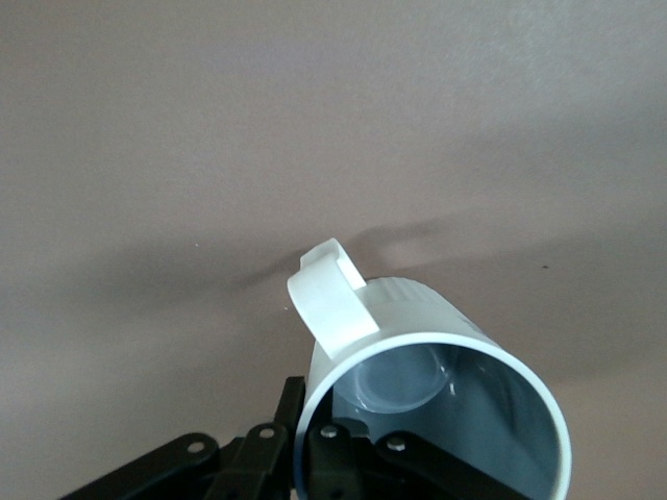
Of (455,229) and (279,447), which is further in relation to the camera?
(455,229)

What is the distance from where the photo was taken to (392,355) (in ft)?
0.678

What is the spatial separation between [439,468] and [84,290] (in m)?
0.218

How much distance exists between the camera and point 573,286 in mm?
217

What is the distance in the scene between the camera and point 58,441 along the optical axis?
0.256 metres

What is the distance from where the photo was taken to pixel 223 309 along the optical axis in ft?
0.754

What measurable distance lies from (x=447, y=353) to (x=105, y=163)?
205 millimetres

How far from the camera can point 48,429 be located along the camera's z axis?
0.254 meters

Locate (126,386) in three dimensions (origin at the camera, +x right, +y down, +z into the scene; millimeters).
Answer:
(-128, 83, 245)

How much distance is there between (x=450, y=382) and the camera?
0.202 metres

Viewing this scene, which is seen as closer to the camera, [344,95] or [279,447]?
[279,447]

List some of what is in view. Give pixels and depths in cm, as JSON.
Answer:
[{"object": "off-white cup", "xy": [417, 333], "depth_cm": 11.9}]

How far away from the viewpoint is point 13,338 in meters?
0.241

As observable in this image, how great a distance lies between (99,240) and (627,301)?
11.53 inches

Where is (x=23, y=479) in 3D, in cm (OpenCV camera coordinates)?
(-20.6, 15.0, 26.4)

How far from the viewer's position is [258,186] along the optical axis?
212 millimetres

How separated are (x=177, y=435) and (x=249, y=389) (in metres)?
0.058

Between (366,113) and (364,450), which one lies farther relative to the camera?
(366,113)
